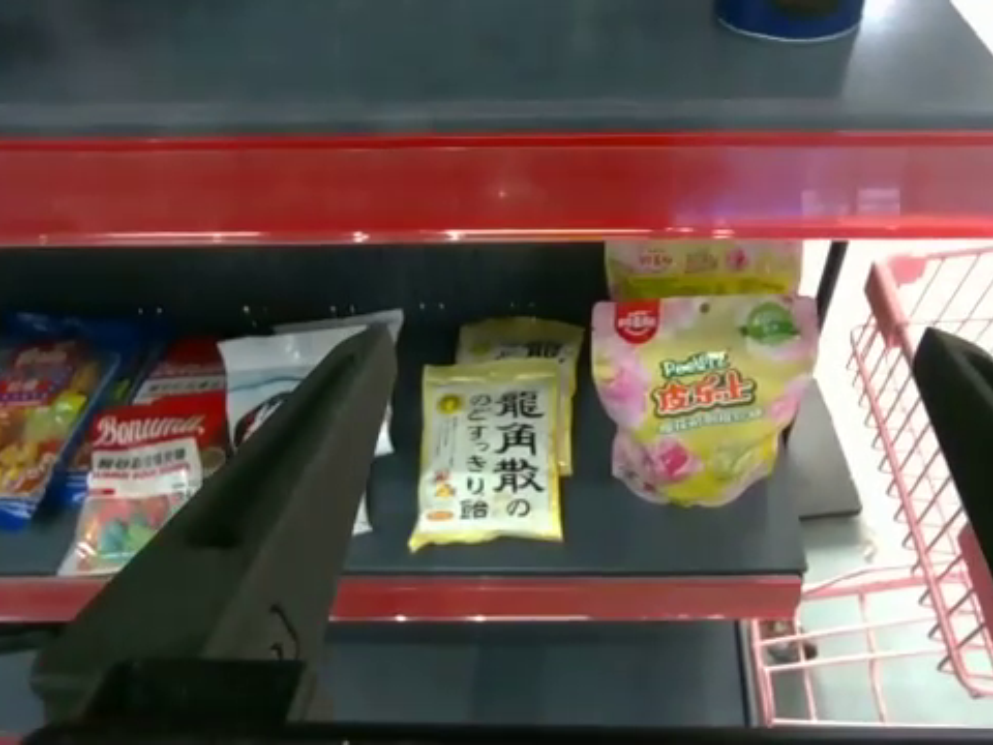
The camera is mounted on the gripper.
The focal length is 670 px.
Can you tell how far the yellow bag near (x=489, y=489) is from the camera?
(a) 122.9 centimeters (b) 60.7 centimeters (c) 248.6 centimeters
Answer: (b)
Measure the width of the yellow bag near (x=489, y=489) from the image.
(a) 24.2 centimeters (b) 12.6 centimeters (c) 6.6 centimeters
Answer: (b)
